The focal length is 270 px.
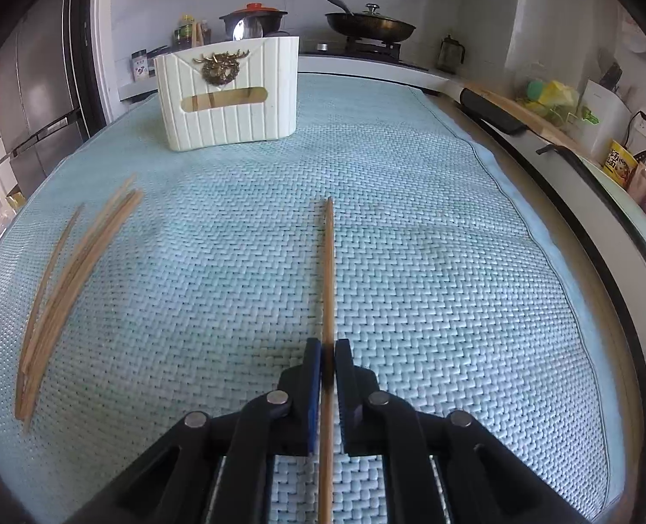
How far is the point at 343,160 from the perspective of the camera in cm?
24.8

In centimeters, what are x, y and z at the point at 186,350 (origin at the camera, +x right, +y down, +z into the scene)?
(-7.1, 4.5, 11.9)

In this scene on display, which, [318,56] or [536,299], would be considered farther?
[318,56]

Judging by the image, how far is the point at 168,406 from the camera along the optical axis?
9.8cm

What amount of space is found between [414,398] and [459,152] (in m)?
0.32

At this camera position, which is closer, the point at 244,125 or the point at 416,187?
the point at 416,187

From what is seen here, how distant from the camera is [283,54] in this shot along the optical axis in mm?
205

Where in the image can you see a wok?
[371, 25]

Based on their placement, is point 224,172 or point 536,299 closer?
point 536,299

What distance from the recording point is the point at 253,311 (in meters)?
0.14

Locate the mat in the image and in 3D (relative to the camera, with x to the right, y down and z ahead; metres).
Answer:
(244, 250), at (-0.051, -0.008, 0.167)

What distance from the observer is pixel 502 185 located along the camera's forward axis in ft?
0.87

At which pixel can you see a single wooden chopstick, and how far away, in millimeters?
(327, 271), 155 millimeters

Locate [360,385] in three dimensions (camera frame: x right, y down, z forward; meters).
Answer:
(0.013, 0.042, 0.083)

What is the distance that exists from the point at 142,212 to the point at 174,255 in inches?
3.03

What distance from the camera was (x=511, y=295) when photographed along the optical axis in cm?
15.6

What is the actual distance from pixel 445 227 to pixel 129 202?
0.940ft

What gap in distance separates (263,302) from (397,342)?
0.249 ft

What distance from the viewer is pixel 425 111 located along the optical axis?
1.446 ft

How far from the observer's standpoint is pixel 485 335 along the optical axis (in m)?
0.13
